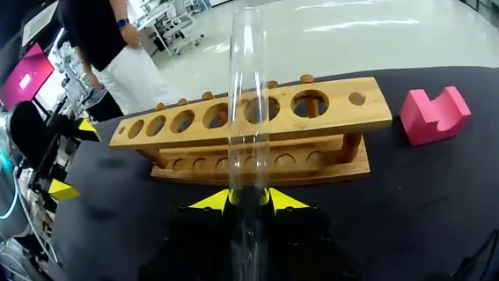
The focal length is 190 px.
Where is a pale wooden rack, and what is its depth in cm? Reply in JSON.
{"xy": [317, 146], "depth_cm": 16.2}
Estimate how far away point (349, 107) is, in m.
0.092
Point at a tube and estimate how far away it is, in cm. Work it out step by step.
Position in the image: (249, 133)
Opposite edges: (228, 164), (267, 163)
Span in the image = sqrt((267 - 228)^2 + (164 - 163)^2) = 39 px
Physical span: about 2.1 cm
Distance = focal length * physical span / span in the image = 190 * 2.1 / 39 = 10.2 cm
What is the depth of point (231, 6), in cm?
370.2
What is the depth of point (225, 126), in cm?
11.3
